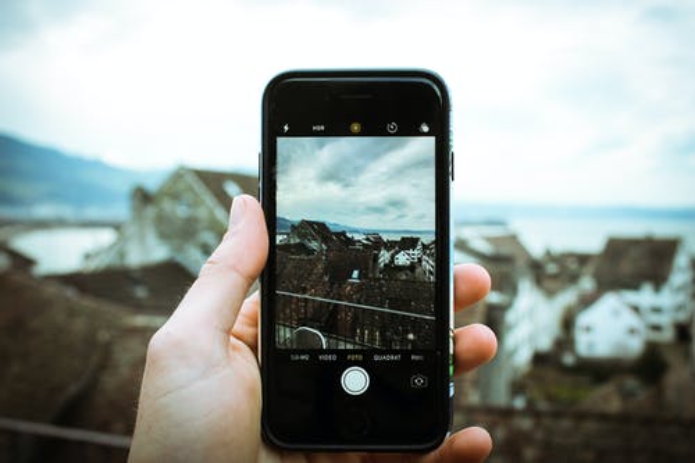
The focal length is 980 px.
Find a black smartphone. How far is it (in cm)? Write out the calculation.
Pixel: (357, 262)
Edges: (357, 72), (357, 448)
Size in the image = 448 - 72 = 376 px
Real size ≈ 13.8 cm
Depth = focal length · real size / size in the image = 980 · 13.8 / 376 = 36.0 cm
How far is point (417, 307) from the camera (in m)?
0.362
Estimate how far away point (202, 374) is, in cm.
33.6
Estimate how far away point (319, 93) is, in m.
0.368
